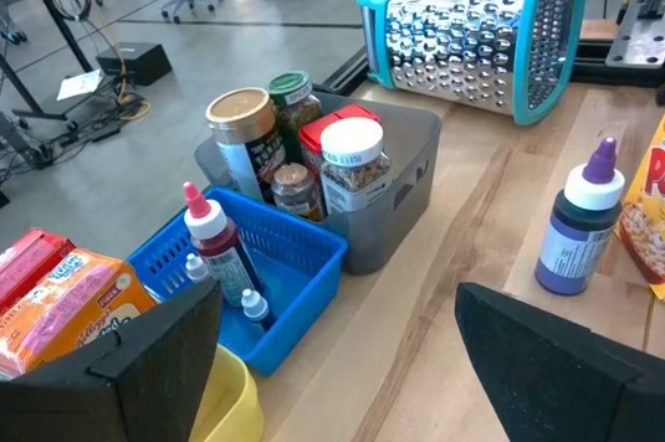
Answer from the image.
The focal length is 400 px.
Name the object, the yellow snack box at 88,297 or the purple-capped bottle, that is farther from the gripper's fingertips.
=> the purple-capped bottle
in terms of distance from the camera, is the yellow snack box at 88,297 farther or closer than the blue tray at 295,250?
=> closer
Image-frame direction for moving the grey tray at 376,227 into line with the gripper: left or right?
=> left
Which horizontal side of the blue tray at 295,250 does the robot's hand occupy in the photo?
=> right
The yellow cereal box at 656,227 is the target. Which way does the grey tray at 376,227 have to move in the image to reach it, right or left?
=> right
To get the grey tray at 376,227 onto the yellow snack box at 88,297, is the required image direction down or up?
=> down
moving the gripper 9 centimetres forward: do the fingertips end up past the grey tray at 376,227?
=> no
